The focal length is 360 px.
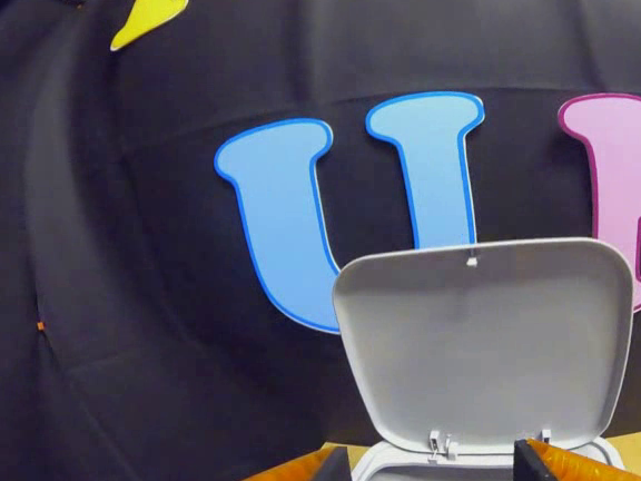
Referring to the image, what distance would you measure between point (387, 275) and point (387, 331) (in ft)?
0.156

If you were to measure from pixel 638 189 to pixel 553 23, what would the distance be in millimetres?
255

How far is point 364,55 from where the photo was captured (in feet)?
1.244

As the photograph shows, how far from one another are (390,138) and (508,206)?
159 millimetres

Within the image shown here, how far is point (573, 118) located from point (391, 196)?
0.773 ft

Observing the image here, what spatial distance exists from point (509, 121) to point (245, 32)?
1.268ft

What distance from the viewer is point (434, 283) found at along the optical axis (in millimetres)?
202

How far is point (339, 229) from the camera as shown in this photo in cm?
42.8

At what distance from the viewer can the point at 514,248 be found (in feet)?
0.575

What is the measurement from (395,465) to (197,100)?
0.556m

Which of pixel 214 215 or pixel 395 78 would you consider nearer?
pixel 395 78

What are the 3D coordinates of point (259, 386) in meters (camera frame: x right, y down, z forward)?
(-0.119, 0.276, 0.564)

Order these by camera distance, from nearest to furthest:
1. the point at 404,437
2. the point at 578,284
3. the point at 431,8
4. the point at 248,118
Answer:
the point at 578,284
the point at 404,437
the point at 431,8
the point at 248,118

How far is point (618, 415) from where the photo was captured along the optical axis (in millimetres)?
356

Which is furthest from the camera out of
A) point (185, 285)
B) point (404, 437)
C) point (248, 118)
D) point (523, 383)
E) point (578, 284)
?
point (185, 285)

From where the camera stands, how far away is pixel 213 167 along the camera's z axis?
1.547ft

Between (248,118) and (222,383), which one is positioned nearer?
(248,118)

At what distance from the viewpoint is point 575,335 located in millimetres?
175

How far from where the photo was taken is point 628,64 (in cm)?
25.4

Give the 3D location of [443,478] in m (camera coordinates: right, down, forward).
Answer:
(0.096, 0.249, 0.245)

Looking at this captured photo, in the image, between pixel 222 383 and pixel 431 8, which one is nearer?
pixel 431 8

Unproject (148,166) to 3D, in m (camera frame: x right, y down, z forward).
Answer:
(-0.288, -0.137, 0.524)

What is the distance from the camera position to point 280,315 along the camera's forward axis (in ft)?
1.606
